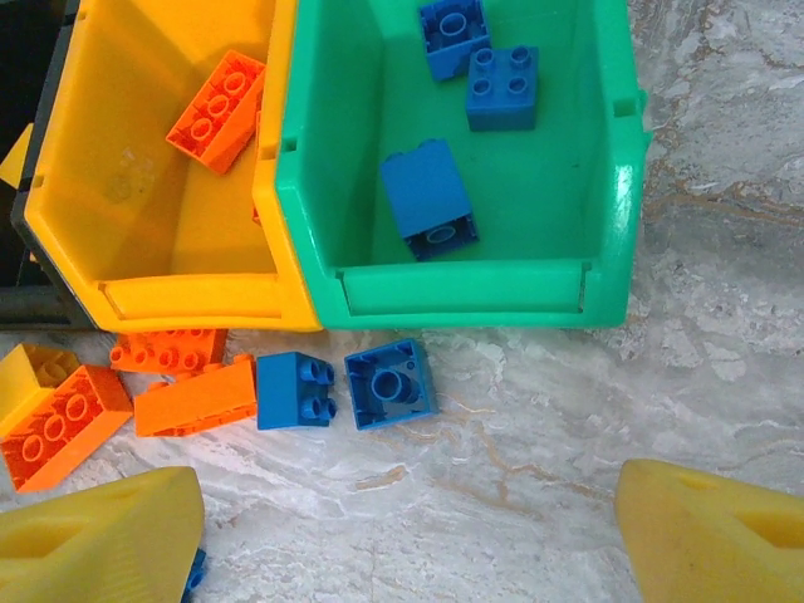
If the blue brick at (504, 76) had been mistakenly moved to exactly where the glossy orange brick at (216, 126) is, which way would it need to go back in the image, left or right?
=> right
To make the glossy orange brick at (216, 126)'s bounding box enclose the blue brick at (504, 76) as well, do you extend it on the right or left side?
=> right
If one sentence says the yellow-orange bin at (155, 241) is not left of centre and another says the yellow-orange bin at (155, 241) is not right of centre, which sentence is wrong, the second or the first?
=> the first
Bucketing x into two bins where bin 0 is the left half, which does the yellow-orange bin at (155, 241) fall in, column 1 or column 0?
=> column 0
